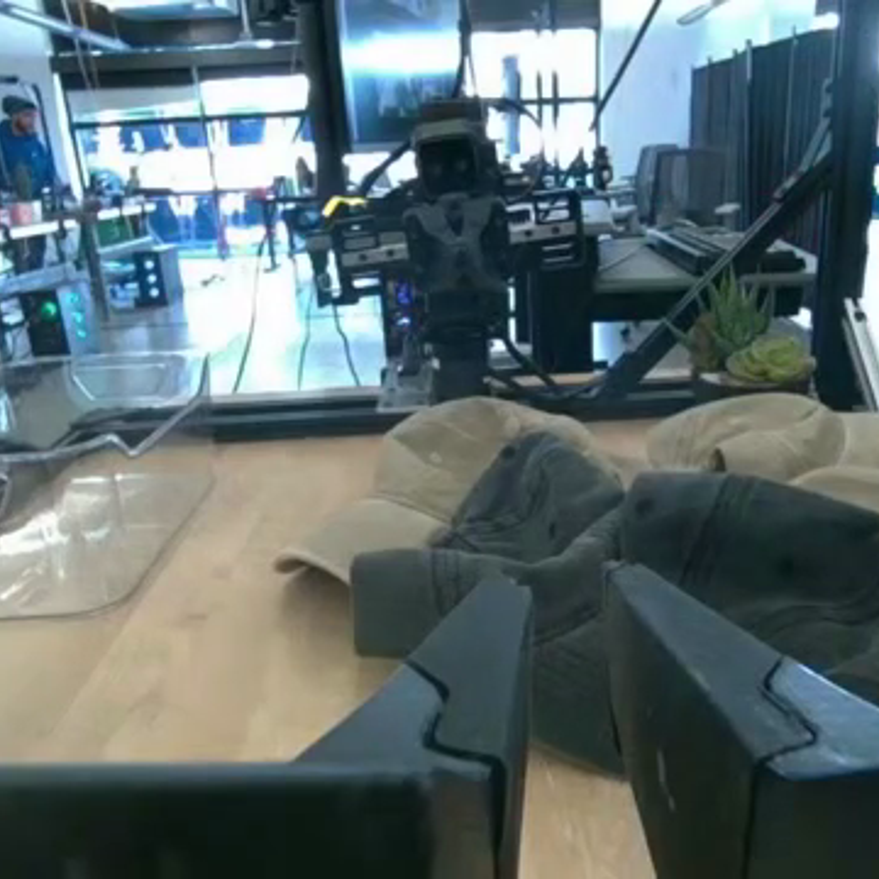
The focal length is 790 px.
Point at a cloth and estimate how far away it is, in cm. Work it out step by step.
Location: (6, 155)
Edges: (1, 189), (33, 134)
Span in the image = √((33 − 1)² + (189 − 134)²) = 64 px
Physical span ≈ 37.8 cm
Distance = focal length × physical span ÷ span in the image = 790 × 37.8 ÷ 64 = 466.6 cm
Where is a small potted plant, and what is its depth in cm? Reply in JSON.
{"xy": [750, 362], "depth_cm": 68.2}
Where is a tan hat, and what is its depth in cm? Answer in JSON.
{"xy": [765, 435], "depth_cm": 55.1}
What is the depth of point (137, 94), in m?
4.672
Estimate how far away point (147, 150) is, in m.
4.692
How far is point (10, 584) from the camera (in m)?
0.473
